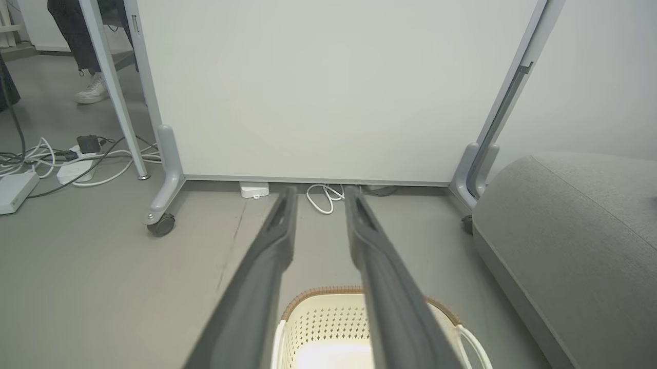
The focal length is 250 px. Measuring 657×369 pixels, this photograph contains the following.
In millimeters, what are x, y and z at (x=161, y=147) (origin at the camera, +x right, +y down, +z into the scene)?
(-482, -85, 709)

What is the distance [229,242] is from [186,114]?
1.218 ft

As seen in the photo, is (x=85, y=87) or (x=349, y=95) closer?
(x=349, y=95)

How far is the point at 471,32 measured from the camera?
62.7 cm

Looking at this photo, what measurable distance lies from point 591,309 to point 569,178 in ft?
0.77

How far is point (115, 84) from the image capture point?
71.6 cm

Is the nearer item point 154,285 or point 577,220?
point 577,220

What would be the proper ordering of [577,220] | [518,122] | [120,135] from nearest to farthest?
[577,220] < [518,122] < [120,135]

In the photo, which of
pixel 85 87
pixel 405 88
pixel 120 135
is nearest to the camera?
pixel 405 88

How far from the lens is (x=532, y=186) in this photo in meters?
0.51

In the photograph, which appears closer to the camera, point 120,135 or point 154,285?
point 154,285

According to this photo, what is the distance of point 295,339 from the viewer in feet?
1.45

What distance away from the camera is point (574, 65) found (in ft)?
2.27

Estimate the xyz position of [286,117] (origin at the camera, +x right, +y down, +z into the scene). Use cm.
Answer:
(-12.0, -17.1, 71.0)

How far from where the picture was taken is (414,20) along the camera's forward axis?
603 mm

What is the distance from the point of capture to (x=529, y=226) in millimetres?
496

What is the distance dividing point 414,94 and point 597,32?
20.81 inches

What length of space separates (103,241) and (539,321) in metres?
1.02

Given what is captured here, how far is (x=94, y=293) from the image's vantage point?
52.0 centimetres

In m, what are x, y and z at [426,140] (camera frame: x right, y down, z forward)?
(0.310, -0.118, 0.796)

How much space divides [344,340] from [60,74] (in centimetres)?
263.2

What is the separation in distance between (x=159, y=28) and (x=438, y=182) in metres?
0.93

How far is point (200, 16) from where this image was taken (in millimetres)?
557
